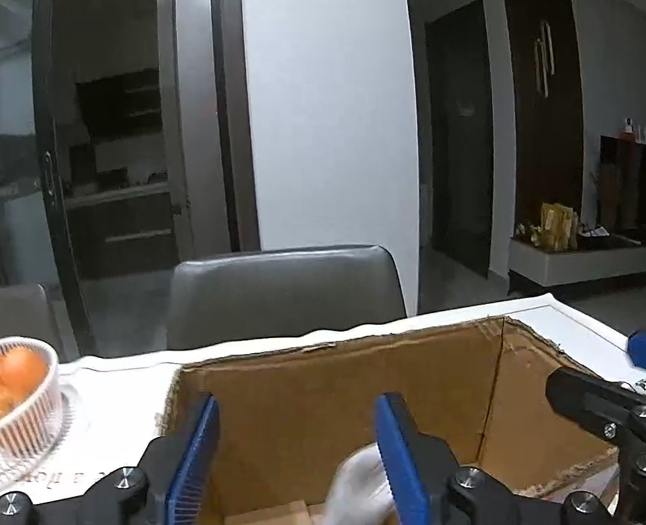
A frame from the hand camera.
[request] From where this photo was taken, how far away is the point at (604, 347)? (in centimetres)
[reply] 49.2
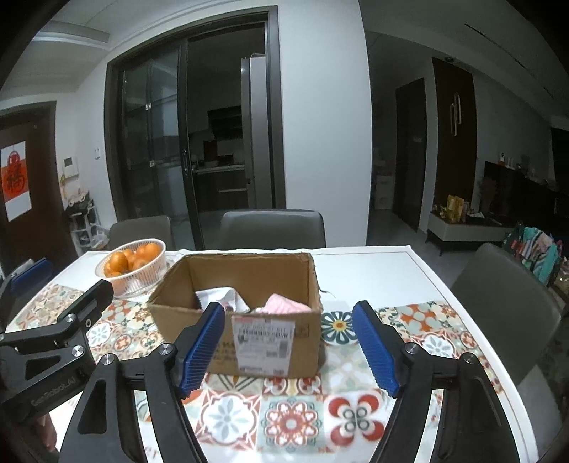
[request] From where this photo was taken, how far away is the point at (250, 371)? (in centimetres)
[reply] 29.2
